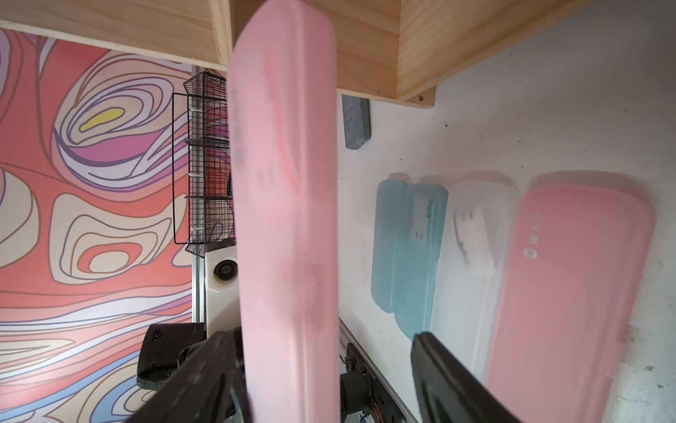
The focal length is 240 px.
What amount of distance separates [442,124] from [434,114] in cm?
2.3

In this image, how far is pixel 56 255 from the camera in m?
0.55

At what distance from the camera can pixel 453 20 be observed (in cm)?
23.5

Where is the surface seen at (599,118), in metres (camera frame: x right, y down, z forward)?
(0.214, -0.067, 0.185)

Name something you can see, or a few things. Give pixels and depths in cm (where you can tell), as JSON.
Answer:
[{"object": "clear pencil case", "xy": [475, 263]}, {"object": "held pink pencil case", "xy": [284, 220]}, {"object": "flat pink pencil case", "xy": [570, 293], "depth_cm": 18.8}]

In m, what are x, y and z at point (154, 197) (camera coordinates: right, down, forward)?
(-0.443, -0.032, 0.610)

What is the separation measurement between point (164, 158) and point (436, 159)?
2.103 ft

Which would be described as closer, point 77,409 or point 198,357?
point 198,357

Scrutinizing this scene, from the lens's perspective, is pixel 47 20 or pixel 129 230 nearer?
pixel 47 20

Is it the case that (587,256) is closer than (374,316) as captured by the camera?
Yes

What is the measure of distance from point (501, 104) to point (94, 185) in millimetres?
814

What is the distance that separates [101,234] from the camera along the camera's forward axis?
0.58 metres

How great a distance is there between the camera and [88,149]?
0.56 metres

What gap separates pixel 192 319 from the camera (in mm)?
651

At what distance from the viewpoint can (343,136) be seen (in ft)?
2.15

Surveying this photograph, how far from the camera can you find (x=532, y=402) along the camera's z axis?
0.21 meters

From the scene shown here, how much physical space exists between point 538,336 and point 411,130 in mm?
295

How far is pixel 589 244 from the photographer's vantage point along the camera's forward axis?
0.583 ft
